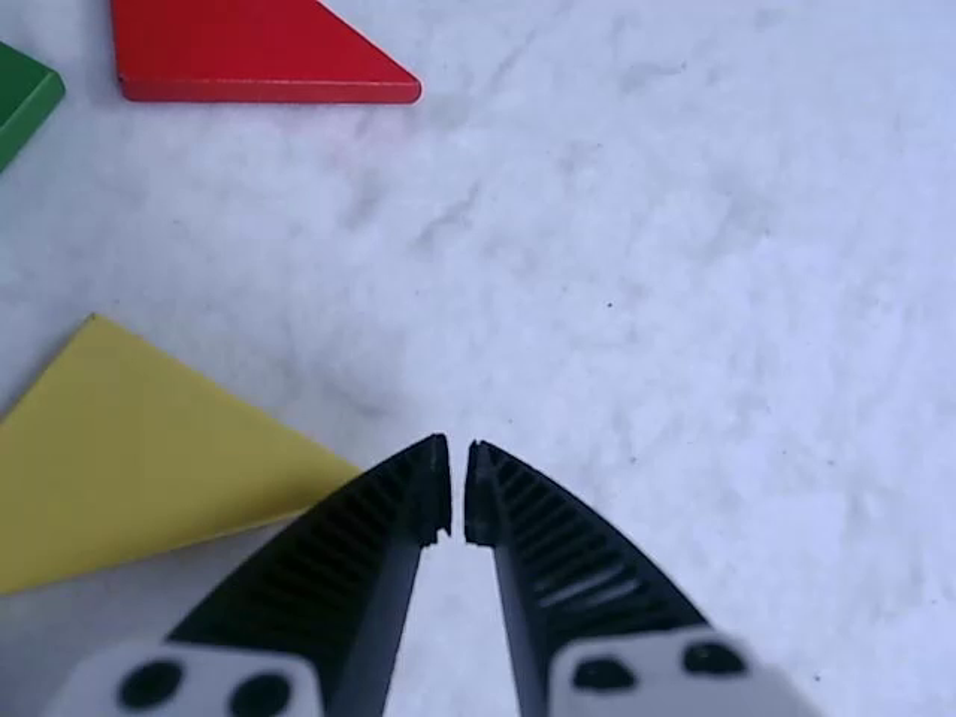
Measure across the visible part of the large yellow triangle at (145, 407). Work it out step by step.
Real span: about 4.4 cm
Edge pixels: (125, 330), (183, 545)
Apparent span = sqrt((183 - 125)^2 + (545 - 330)^2) = 223 px
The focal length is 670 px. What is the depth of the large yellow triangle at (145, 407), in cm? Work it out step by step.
Distance from the camera = focal length * real span / apparent span = 670 * 4.4 / 223 = 13.2 cm
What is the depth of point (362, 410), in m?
0.15
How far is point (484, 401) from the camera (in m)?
0.16
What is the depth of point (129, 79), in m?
0.15
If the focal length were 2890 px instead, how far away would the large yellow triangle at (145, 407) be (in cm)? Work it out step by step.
Distance from the camera = focal length * real span / apparent span = 2890 * 4.4 / 223 = 57.0 cm
